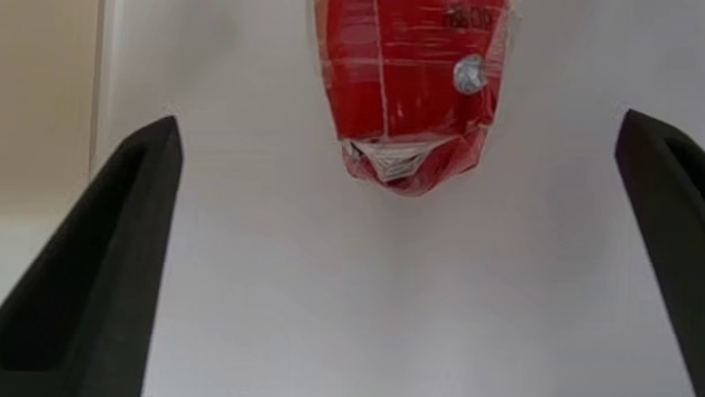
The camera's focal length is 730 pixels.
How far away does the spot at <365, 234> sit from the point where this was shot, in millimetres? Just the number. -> 189
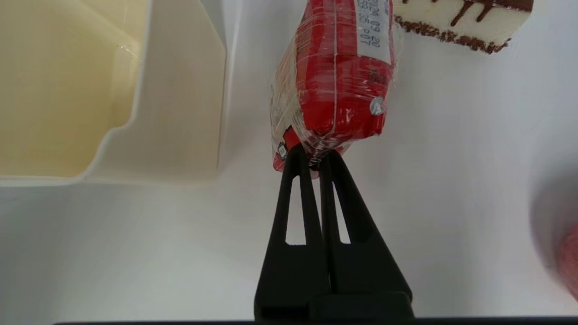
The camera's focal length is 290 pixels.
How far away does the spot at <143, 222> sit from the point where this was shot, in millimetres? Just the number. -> 210
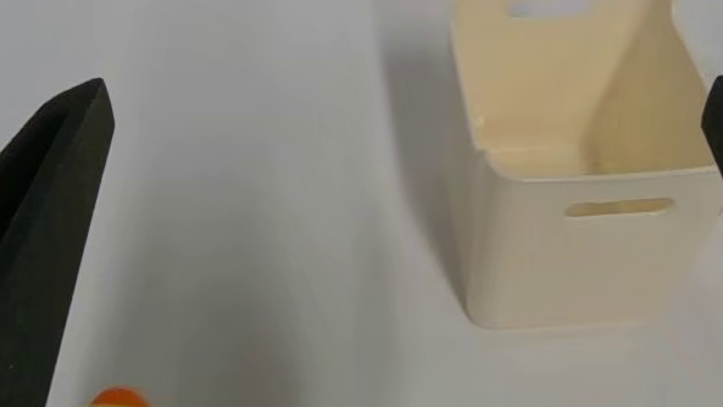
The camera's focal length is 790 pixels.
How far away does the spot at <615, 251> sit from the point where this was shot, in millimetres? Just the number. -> 314
